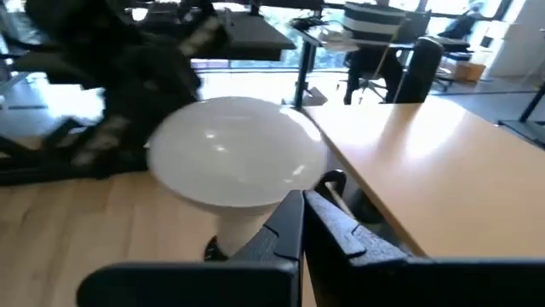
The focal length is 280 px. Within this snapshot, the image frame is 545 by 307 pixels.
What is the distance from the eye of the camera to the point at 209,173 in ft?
0.396

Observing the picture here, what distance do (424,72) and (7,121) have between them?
108.21 inches

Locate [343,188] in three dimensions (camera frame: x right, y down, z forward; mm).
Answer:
(144, 74, 602)

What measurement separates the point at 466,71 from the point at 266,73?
267.3cm

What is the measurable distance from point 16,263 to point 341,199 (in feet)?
1.801

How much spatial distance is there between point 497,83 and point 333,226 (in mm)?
5014

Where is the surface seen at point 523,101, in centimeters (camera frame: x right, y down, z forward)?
(305.1, -65.0, 339.9)

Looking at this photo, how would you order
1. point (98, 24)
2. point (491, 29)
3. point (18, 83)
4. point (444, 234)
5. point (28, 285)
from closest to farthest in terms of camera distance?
point (98, 24) < point (28, 285) < point (444, 234) < point (18, 83) < point (491, 29)

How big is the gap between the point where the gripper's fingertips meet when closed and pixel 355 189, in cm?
59.4

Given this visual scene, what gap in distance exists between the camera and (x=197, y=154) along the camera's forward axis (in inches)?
4.99

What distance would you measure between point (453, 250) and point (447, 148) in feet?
1.382

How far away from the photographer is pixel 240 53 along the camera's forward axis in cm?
83.8

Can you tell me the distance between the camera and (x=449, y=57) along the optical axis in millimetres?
3546

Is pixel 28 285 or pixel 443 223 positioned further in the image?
pixel 443 223

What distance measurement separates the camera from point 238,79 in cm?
292.7

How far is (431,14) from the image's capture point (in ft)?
6.873

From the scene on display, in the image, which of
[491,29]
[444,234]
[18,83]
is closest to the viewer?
[444,234]

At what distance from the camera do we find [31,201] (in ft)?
1.611

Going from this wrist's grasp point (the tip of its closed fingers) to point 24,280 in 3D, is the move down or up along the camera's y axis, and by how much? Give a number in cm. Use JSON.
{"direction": "down", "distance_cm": 15.5}

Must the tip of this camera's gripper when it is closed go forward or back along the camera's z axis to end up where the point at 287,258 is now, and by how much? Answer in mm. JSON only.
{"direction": "back", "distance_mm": 51}

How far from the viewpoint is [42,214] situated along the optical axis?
1.545 ft

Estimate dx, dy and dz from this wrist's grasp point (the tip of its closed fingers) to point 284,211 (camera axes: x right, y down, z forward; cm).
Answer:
(-0.8, -0.1, -2.6)

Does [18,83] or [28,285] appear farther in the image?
[18,83]

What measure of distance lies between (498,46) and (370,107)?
3885mm

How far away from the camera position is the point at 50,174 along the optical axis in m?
0.532

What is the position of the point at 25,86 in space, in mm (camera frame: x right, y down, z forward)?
(-2293, -616, 2490)

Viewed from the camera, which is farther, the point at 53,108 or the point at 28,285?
the point at 53,108
